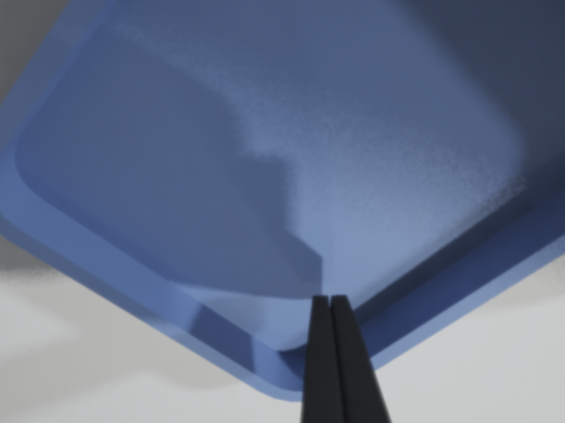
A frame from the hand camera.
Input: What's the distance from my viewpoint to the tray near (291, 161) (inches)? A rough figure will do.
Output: 5
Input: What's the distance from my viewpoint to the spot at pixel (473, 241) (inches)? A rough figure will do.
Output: 6
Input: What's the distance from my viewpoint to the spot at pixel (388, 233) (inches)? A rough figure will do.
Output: 6
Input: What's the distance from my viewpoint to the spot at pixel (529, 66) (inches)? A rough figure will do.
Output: 5
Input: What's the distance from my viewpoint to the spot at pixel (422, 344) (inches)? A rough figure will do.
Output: 7
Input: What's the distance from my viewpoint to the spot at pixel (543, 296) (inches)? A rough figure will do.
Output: 7
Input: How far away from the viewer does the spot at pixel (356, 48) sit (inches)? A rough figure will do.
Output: 5
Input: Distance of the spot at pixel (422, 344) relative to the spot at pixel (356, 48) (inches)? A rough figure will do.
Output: 4
